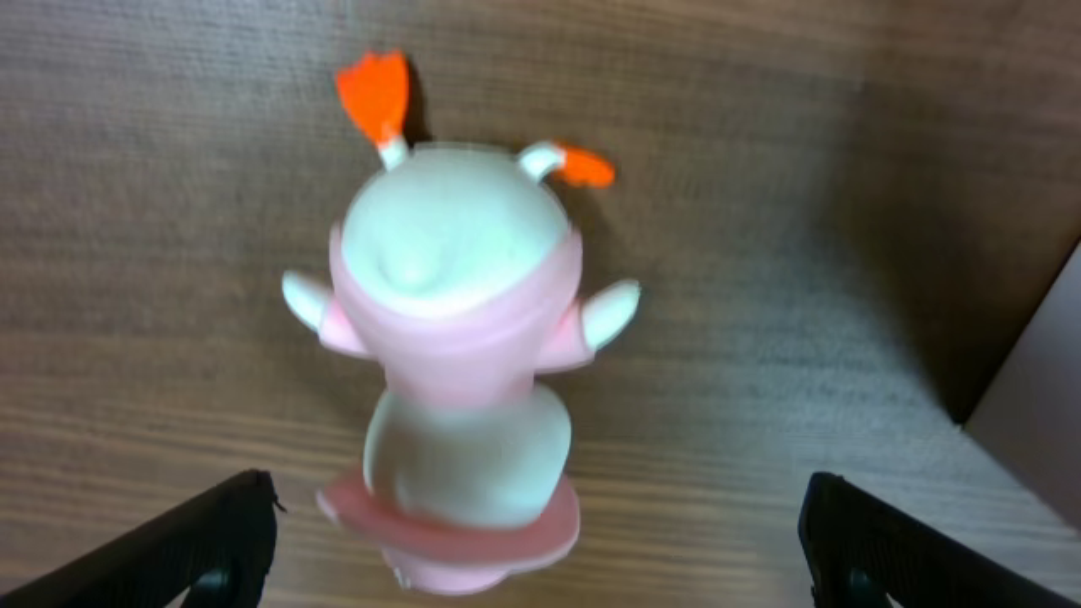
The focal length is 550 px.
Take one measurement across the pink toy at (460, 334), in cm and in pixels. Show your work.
Real size ≈ 6.8 cm
Edge pixels: (284, 289), (578, 365)
Size in pixels = sqrt((578 - 284)^2 + (365 - 289)^2) = 304 px
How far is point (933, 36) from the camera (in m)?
0.129
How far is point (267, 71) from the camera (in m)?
0.123
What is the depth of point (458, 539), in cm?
11.7
